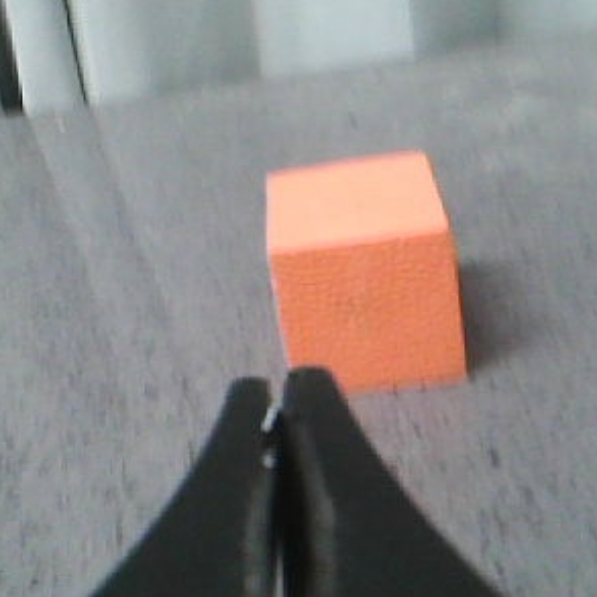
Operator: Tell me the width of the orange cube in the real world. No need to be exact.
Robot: 60 mm or so.
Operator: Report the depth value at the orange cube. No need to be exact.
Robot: Approximately 327 mm.
